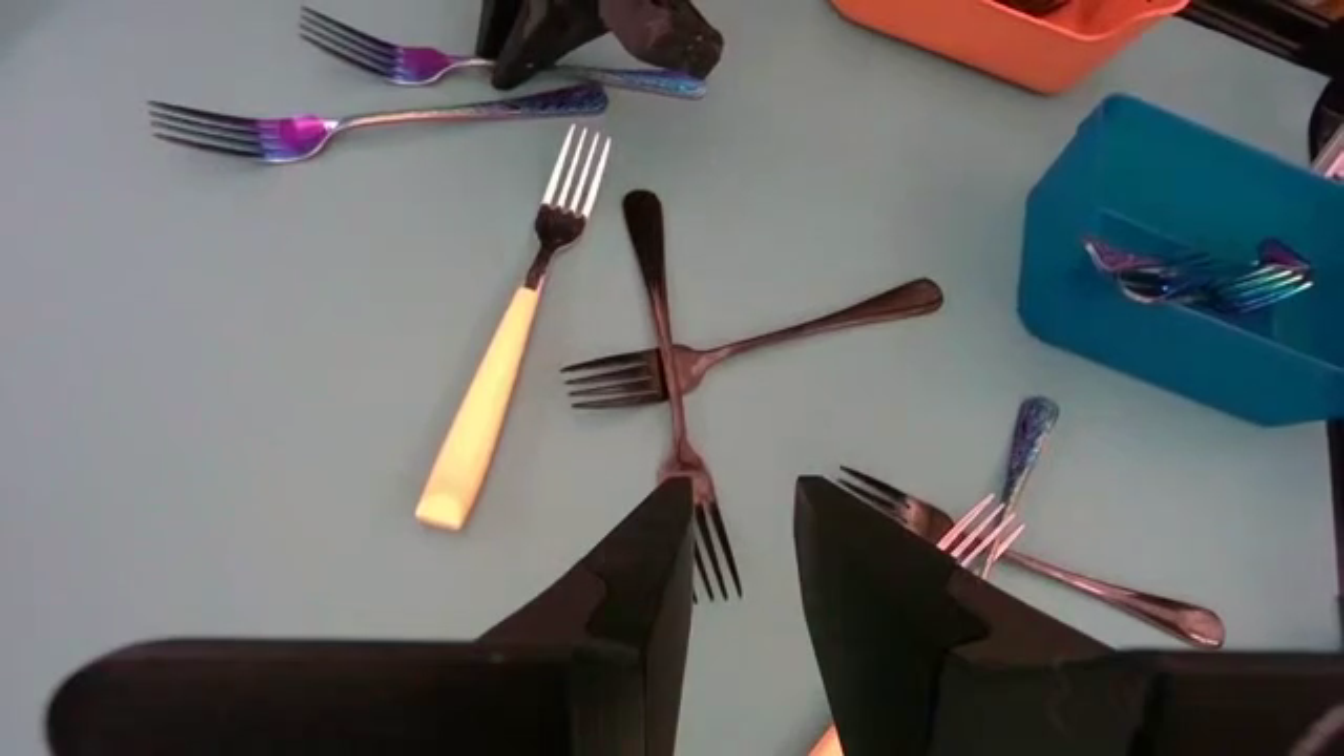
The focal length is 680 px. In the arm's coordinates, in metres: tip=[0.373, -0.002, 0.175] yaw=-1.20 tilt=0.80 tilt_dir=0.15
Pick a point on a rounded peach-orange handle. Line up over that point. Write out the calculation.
Rounded peach-orange handle: pixel (465, 458)
Spot straight below the gripper: (606, 614)
Offset right in the picture ≈ -0.061 m
Offset up in the picture ≈ 0.056 m
Picture right, in the arm's axes = (cos(yaw), sin(yaw)) = (cos(-1.20), sin(-1.20)) = (0.362, -0.932)
Picture up, in the arm's axes = (-sin(yaw), cos(yaw)) = (0.932, 0.362)
Move = offset right × picture right + offset up × picture up = -0.061 × (0.362, -0.932) + 0.056 × (0.932, 0.362) = (0.030, 0.077) m
Target = tip + move = (0.373, -0.002) + (0.030, 0.077) = (0.403, 0.075) m
Length of the move = √(0.030² + 0.077²) = 0.083 m
Lined up to begin with (within 0.02 m)? 0.083 ≥ 0.02, so no
